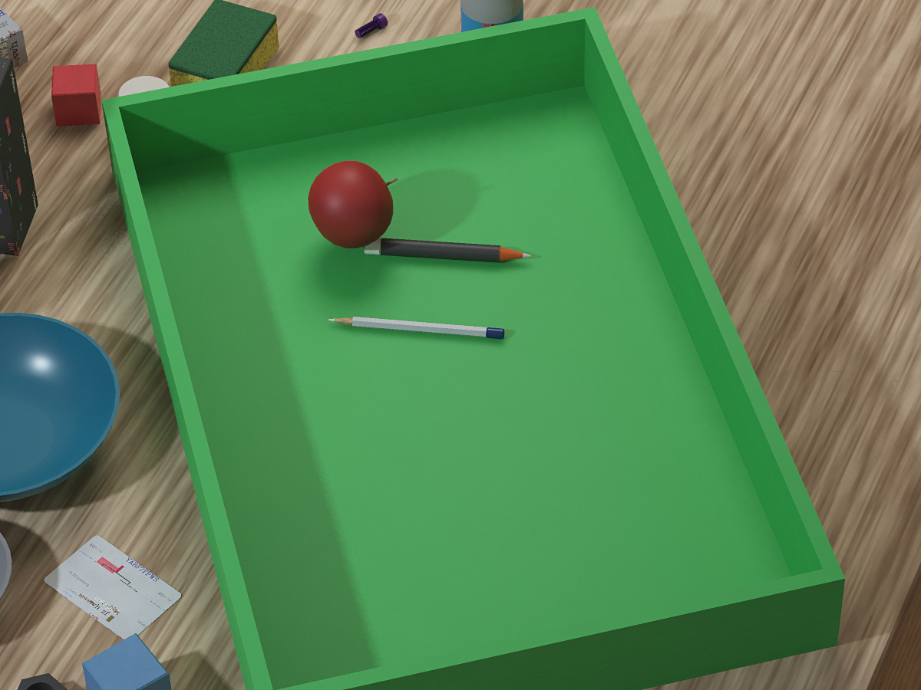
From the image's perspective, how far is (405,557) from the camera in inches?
83.36

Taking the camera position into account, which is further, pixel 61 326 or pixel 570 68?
pixel 570 68

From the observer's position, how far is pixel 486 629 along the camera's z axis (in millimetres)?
2073

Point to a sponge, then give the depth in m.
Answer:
[225, 44], 2.438 m

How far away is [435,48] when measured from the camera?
2373 millimetres

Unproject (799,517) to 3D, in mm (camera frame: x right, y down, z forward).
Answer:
(231, 117, 2045)

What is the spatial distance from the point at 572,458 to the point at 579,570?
10.3 cm

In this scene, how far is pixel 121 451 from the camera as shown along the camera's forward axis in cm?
219.3

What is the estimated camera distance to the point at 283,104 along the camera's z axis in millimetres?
2375

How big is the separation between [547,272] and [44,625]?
486 mm

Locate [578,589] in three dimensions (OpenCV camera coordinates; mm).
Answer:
(82, 171, 2095)

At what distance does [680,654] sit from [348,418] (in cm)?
33.4

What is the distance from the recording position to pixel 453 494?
2.156 meters

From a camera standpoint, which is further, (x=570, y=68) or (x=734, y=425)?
(x=570, y=68)

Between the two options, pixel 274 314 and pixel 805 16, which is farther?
pixel 805 16

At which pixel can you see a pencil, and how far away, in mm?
(422,327), 2257 mm

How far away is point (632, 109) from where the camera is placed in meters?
2.318

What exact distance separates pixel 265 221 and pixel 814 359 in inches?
17.47

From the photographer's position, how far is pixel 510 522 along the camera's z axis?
2.137 meters
